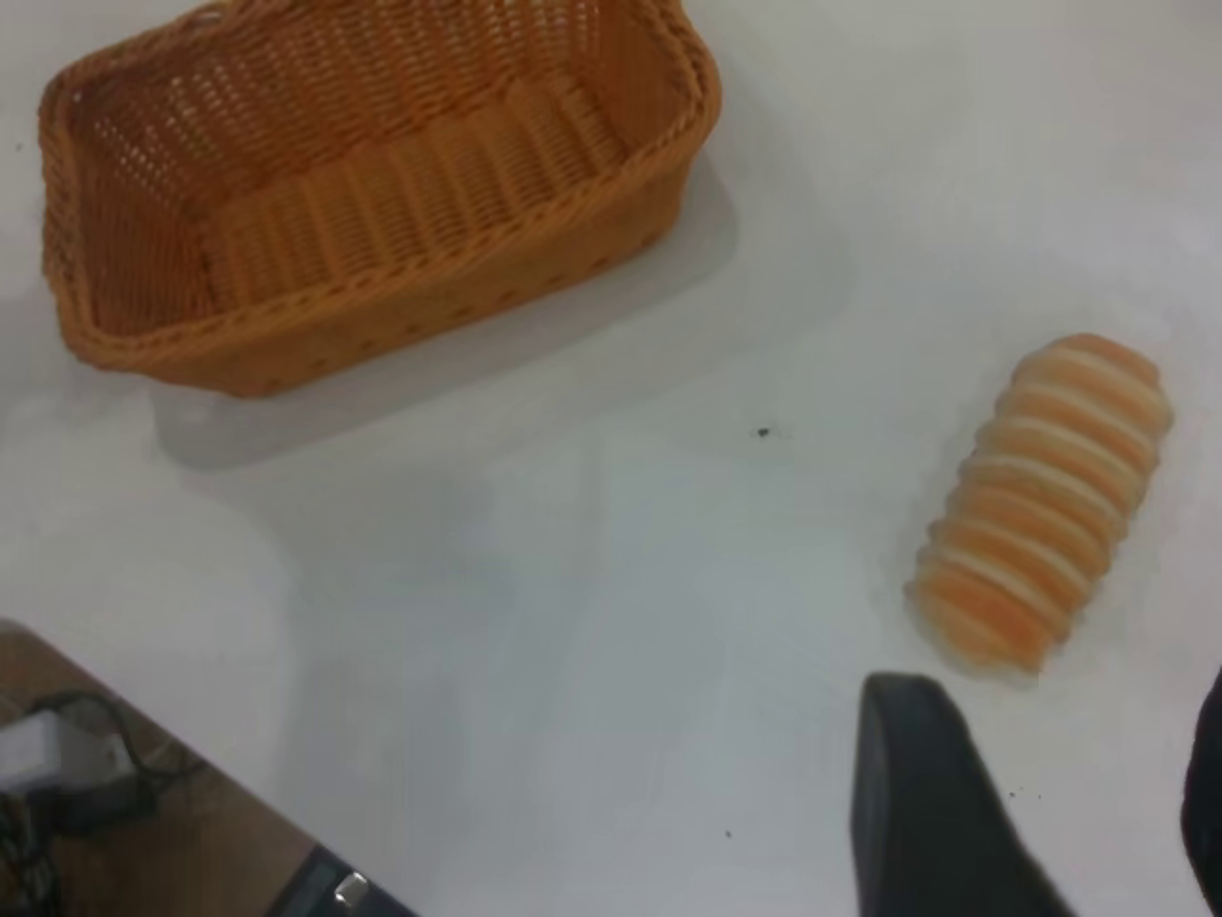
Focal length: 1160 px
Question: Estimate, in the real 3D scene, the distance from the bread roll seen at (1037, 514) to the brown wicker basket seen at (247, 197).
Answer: 16.6 inches

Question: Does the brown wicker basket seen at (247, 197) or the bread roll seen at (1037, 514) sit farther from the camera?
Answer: the brown wicker basket

